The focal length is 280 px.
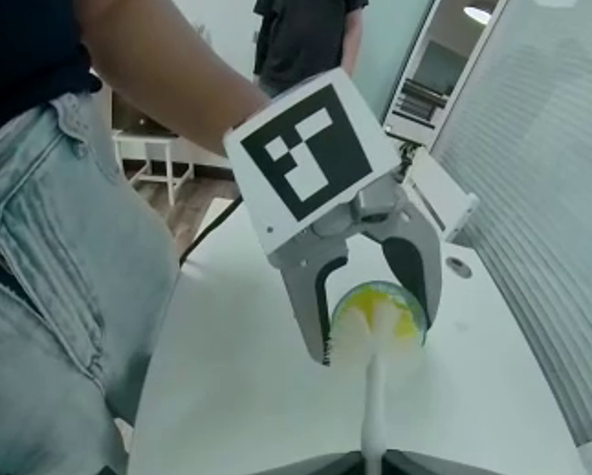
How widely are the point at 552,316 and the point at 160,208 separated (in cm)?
224.3

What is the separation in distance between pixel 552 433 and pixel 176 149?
2.590 metres

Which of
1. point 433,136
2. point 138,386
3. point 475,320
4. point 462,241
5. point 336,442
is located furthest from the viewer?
point 433,136

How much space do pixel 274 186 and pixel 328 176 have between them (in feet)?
0.094

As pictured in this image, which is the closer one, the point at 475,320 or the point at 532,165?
the point at 475,320

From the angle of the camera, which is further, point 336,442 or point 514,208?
point 514,208

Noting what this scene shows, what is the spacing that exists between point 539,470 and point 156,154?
2755 millimetres

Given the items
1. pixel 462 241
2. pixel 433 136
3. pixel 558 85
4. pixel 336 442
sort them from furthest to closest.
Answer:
1. pixel 433 136
2. pixel 462 241
3. pixel 558 85
4. pixel 336 442

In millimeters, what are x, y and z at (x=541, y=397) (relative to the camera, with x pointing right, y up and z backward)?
(386, -238, -271)

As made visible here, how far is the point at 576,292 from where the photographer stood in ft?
1.110

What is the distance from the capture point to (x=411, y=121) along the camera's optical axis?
2231 millimetres

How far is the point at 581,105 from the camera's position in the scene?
1.312 ft

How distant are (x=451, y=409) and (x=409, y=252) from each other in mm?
234

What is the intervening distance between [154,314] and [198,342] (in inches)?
2.36

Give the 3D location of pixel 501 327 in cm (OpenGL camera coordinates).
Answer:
(36.9, -14.8, -38.8)

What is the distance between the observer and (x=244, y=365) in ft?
0.967

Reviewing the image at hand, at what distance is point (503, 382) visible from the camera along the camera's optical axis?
0.964ft

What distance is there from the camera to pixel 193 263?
417 millimetres

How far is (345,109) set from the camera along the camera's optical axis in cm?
13.7

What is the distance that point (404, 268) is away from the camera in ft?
0.717

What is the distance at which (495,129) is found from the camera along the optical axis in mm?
692

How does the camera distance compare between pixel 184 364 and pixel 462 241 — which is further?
pixel 462 241

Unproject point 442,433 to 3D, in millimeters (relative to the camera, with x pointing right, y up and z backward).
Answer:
(165, -227, -235)
